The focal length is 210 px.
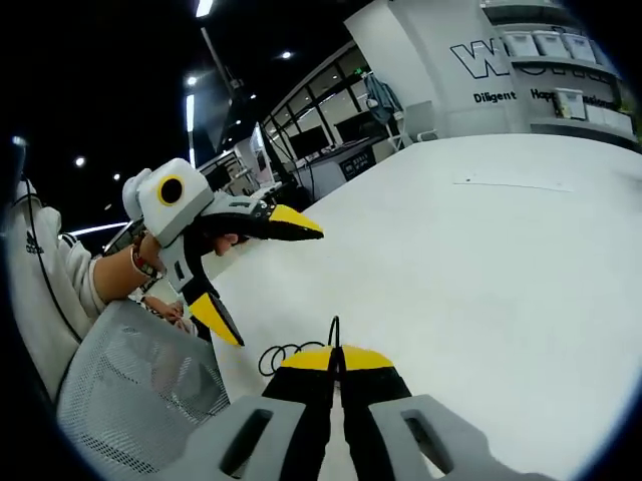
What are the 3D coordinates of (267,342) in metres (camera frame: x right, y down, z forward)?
(-0.086, 0.130, 0.260)

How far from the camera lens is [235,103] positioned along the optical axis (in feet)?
1.550

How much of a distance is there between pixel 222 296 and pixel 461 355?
0.474m

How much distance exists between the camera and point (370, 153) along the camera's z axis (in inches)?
87.33

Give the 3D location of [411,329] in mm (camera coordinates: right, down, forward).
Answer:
(81, 82, 190)

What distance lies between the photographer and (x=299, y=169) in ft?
8.007

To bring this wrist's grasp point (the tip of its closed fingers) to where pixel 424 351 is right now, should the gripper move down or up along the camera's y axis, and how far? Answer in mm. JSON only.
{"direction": "down", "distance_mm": 33}

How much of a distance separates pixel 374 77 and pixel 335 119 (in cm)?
197.8

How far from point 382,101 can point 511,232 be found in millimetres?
2331

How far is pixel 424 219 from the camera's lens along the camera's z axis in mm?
342

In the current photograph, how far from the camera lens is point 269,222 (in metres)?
0.181

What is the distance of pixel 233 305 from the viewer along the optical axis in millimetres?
383

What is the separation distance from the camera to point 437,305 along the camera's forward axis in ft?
0.647

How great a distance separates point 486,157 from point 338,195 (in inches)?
19.39

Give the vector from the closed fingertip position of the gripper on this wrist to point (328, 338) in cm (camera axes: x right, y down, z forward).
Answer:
(-0.6, 4.2, 10.0)

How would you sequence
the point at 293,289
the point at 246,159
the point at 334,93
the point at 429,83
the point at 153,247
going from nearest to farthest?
the point at 153,247, the point at 293,289, the point at 429,83, the point at 334,93, the point at 246,159

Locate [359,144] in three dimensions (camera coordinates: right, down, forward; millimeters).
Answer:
(312, -1094, 2087)

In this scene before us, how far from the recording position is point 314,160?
239.2 centimetres

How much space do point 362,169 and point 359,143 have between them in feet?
0.978

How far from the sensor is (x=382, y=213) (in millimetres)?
434

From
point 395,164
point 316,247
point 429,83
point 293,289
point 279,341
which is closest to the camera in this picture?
point 279,341

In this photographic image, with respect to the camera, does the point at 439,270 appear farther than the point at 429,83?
No

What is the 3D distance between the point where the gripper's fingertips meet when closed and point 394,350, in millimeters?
86

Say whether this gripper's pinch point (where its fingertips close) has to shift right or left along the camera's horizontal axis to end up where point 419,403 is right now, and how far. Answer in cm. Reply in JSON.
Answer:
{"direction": "right", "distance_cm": 2.4}

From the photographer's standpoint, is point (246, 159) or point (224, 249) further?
point (246, 159)

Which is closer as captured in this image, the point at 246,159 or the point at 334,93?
the point at 334,93

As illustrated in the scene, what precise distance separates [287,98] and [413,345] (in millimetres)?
5135
